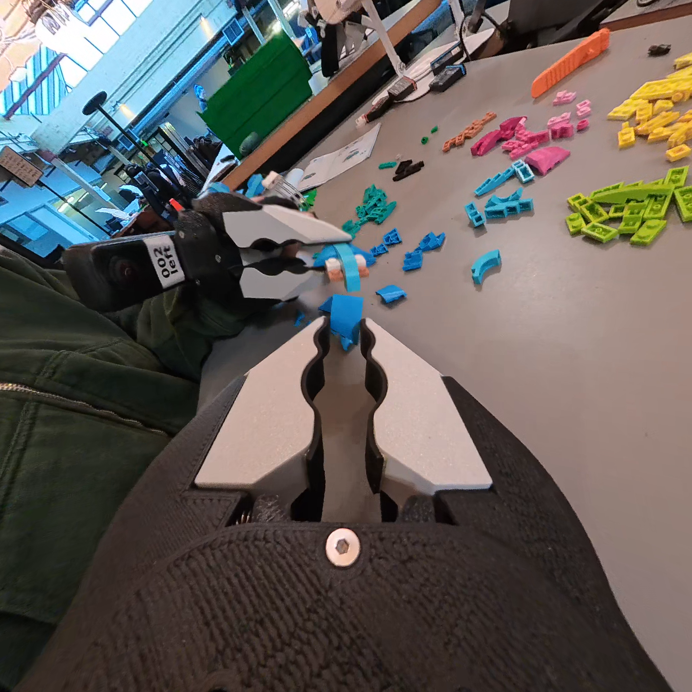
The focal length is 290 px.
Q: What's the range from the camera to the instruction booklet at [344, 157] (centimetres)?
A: 54.7
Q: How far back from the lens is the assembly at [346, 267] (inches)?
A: 6.5
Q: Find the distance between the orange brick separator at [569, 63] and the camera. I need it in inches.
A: 11.3
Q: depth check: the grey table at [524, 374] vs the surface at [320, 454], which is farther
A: surface at [320, 454]
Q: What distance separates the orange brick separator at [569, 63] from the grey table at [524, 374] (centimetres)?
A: 34.5
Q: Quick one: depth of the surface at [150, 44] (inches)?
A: 187.5
